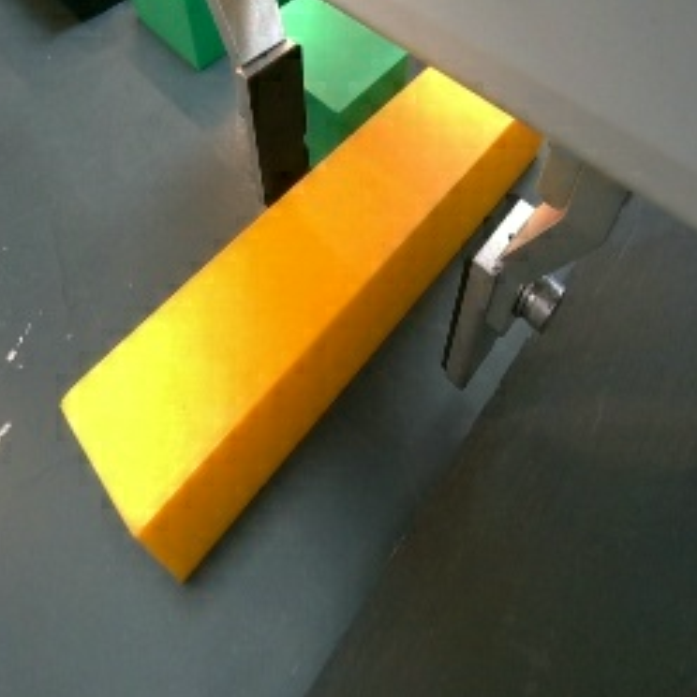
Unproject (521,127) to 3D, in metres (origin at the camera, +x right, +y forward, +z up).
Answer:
(0.065, 0.166, 0.063)

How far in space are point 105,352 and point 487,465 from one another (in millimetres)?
135

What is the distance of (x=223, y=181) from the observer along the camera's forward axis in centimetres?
19.6

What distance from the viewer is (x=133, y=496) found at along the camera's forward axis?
10.0 centimetres

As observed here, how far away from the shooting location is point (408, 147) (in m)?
0.15

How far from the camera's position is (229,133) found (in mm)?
209

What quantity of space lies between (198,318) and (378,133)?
0.08 m

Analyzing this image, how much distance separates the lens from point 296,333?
120mm

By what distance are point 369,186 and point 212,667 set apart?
117 mm

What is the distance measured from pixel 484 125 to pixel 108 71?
0.648 ft

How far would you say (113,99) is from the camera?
220 millimetres

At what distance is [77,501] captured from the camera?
0.447ft

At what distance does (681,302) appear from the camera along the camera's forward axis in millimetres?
118

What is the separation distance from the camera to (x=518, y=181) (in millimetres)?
196

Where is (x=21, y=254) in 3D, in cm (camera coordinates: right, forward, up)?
(-13.5, 17.7, 2.9)

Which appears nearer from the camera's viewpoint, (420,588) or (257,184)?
(420,588)

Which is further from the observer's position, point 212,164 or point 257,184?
point 212,164

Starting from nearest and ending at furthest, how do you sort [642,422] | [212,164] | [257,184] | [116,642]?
[642,422], [116,642], [257,184], [212,164]

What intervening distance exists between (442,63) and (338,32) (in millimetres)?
143

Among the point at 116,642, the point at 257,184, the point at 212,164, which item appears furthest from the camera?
the point at 212,164

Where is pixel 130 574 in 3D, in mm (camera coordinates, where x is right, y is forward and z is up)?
(-65, 128, -50)

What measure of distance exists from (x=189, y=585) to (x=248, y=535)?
2.0cm
